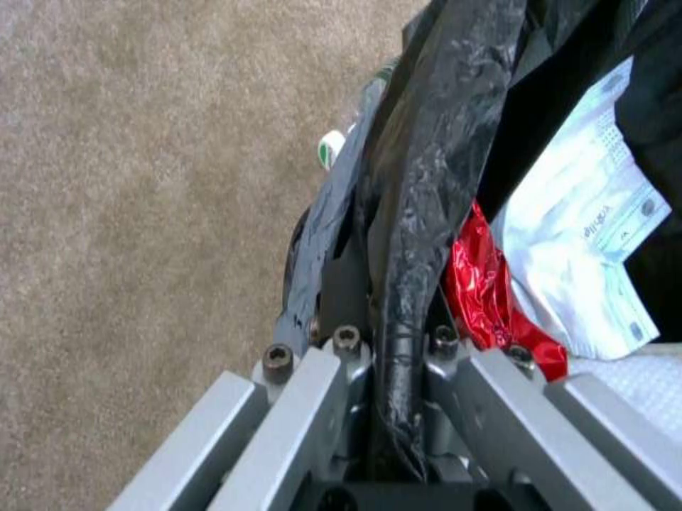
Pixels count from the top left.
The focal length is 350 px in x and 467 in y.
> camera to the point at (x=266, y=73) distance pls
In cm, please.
40.1 cm
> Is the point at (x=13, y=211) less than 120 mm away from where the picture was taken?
no
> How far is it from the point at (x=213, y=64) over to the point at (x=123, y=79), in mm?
88 mm
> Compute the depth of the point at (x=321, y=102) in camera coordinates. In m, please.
0.425 m
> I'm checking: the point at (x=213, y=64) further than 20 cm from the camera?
yes
